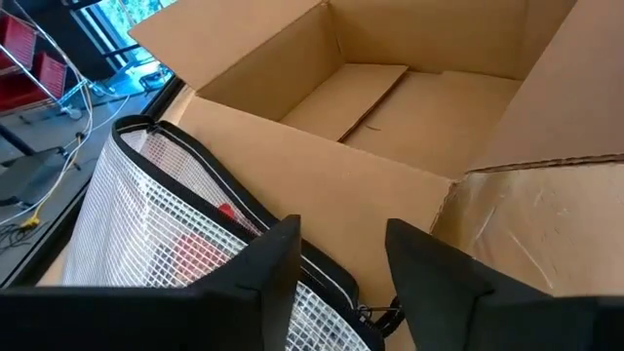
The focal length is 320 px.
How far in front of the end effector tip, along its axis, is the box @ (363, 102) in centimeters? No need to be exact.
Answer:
27 cm
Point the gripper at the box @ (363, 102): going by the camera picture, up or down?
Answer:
Up
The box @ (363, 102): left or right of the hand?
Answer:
Right
